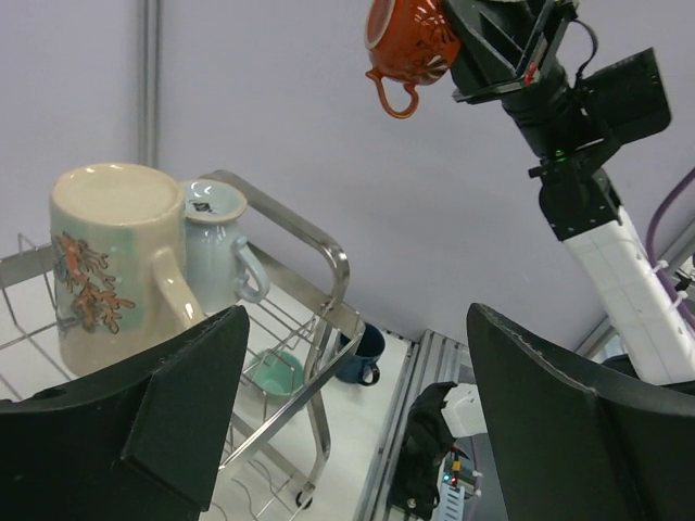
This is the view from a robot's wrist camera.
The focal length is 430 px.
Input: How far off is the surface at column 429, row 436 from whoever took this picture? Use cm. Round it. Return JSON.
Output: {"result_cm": 61}
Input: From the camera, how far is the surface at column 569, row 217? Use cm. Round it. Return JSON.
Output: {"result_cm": 42}
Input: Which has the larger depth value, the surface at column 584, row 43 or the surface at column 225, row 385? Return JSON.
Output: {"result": "surface at column 584, row 43"}
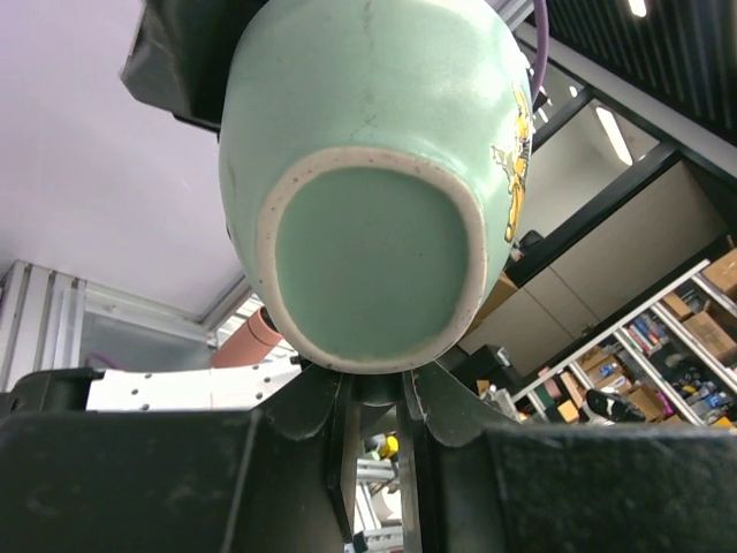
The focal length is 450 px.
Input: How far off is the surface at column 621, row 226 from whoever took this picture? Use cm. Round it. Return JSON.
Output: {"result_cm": 389}
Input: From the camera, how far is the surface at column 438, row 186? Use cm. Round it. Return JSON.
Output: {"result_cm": 7}
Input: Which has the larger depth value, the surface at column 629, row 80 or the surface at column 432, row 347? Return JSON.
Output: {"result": "surface at column 629, row 80"}
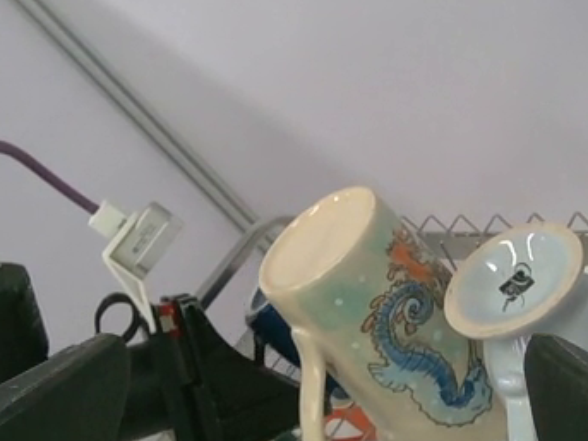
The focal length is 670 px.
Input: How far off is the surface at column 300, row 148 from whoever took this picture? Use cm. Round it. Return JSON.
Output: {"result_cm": 97}
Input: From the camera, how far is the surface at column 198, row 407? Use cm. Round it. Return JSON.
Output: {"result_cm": 39}
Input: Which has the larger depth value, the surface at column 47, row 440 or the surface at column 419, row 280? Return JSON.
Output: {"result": "surface at column 419, row 280"}
